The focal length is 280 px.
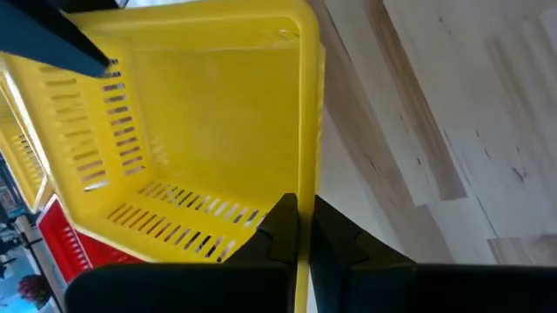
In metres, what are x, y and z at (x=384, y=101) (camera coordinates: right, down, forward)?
(0.095, -0.053, 0.256)

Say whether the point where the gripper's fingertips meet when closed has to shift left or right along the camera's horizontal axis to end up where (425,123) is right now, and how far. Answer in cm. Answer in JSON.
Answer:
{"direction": "right", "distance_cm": 11.4}

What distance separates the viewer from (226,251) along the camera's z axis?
14.7 cm

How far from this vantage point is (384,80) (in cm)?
25.1

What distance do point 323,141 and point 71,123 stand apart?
222mm

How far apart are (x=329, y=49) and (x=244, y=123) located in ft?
0.524

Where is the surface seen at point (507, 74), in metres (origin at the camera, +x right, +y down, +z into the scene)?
(0.162, -0.061, 0.198)

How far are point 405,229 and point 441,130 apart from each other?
0.106 m

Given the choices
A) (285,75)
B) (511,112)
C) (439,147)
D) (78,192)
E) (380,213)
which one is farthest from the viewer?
(380,213)

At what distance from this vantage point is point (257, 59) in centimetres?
13.8

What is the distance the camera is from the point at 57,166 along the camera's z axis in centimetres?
16.3

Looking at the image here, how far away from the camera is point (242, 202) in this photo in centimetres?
17.3

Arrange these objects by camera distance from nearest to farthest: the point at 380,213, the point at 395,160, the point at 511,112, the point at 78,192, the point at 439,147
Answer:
1. the point at 78,192
2. the point at 511,112
3. the point at 439,147
4. the point at 395,160
5. the point at 380,213

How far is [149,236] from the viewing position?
0.521 ft

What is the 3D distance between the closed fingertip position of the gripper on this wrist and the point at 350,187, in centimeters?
20.7

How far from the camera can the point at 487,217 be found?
0.765 feet

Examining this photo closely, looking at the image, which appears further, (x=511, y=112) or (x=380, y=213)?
(x=380, y=213)

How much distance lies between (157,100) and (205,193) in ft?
0.220

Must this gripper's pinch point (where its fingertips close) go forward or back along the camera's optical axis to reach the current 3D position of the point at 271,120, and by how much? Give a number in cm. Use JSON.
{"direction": "forward", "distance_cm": 3.9}

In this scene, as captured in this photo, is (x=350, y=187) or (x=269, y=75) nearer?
(x=269, y=75)

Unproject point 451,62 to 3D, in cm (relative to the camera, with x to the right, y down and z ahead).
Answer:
(13.2, -7.5, 21.6)

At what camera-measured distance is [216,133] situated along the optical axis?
0.168 m

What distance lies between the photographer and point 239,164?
168 mm

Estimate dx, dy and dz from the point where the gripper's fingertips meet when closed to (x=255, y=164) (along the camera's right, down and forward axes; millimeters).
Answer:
(-24, -16, 53)

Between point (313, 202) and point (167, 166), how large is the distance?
0.140m

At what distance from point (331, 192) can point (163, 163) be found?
191 mm

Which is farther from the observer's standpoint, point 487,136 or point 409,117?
point 409,117
